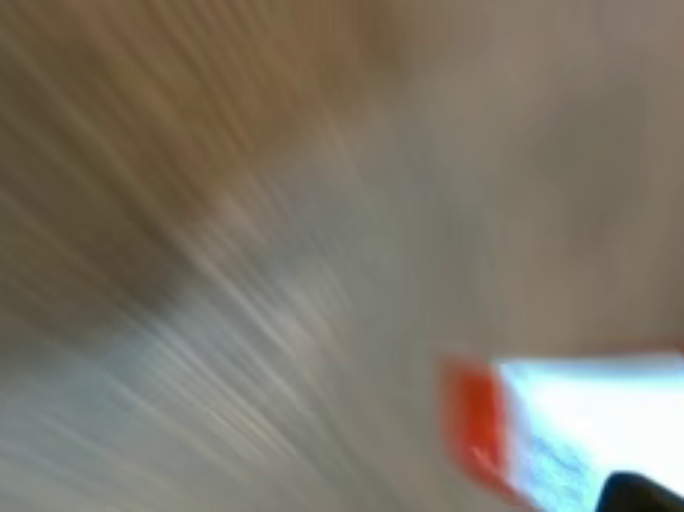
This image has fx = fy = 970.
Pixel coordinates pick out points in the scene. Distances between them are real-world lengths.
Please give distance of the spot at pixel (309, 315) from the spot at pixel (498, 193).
69 millimeters
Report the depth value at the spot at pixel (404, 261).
274 millimeters
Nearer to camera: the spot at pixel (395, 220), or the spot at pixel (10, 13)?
the spot at pixel (10, 13)
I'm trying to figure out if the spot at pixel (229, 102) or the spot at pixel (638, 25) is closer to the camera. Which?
the spot at pixel (229, 102)
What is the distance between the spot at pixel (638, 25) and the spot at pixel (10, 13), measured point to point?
196 millimeters
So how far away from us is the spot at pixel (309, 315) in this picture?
254 millimeters
